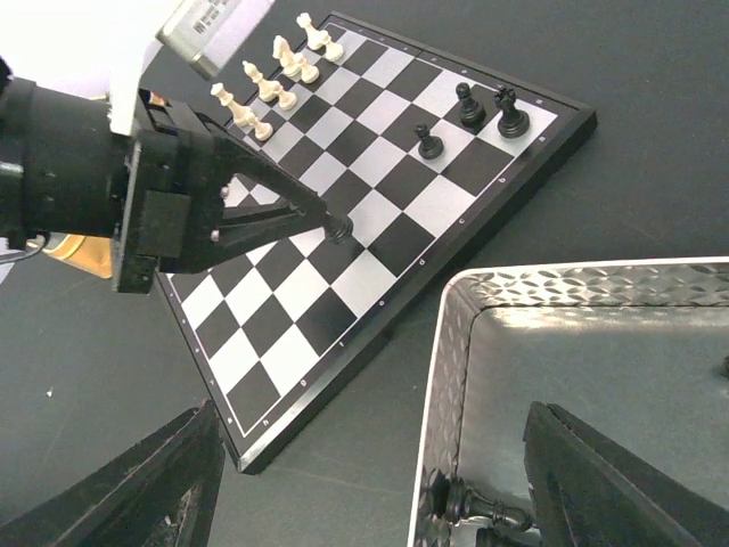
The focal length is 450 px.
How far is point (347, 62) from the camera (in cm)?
36.5
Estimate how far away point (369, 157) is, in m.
0.303
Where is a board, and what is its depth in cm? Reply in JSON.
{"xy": [281, 321], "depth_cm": 27.9}
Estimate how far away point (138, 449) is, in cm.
7.1
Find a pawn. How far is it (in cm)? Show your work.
Position in the image: (431, 145)
Edge pixels: (415, 131), (439, 155)
Size in pixels = sqrt((439 - 415)^2 + (155 - 131)^2) = 34 px
Physical size ≈ 2.2 cm
Distance = focal length * physical size / size in pixels = 450 * 2.2 / 34 = 29.1 cm
